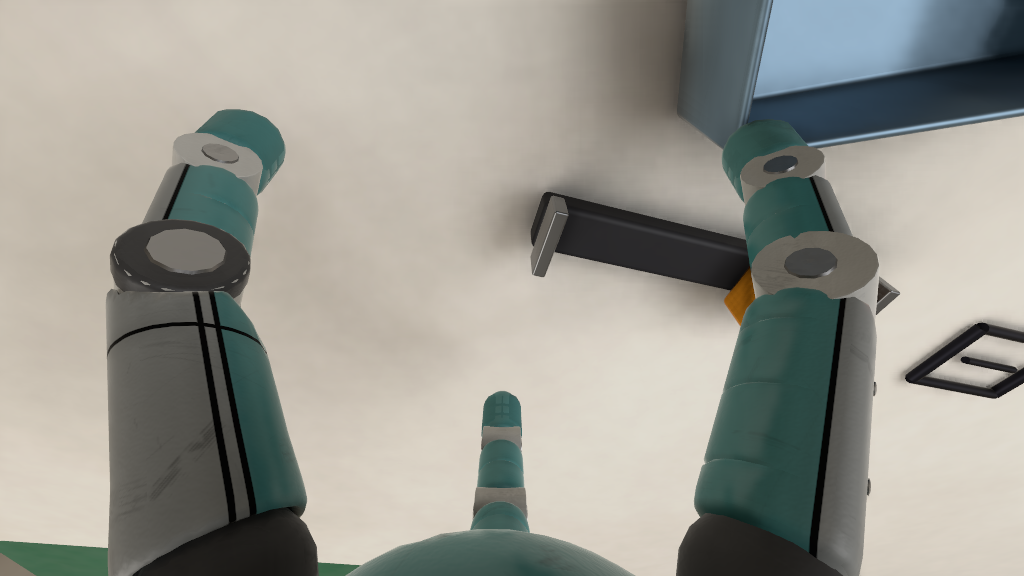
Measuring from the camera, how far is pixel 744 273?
183 millimetres

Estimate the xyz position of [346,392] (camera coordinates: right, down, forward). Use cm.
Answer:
(-11.4, 7.2, 26.3)

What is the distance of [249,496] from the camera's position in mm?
46

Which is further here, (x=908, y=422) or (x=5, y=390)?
(x=908, y=422)

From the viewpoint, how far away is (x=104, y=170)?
0.17 meters

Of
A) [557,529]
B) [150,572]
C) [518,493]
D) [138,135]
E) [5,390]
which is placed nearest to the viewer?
[150,572]

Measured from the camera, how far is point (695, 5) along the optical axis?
4.92 inches

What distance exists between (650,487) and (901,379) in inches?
8.19

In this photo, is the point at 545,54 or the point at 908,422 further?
the point at 908,422

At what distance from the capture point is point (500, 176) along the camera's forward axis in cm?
16.9

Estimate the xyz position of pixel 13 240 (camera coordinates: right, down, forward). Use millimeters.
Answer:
(-243, -23, 186)

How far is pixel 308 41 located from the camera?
137 mm

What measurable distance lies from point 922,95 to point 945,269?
0.14m

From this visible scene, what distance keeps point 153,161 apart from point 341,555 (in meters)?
0.48

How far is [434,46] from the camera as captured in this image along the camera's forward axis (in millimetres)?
139

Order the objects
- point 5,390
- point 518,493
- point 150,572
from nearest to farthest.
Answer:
point 150,572, point 518,493, point 5,390

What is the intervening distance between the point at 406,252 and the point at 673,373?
7.41 inches

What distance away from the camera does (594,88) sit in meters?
0.15

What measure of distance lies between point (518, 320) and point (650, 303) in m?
0.08

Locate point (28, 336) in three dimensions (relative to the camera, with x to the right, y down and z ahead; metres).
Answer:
(-0.286, 0.029, 0.226)

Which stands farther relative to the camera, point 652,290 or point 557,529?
point 557,529

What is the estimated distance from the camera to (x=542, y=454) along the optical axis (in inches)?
12.48

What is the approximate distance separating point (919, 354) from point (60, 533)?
2.587 ft
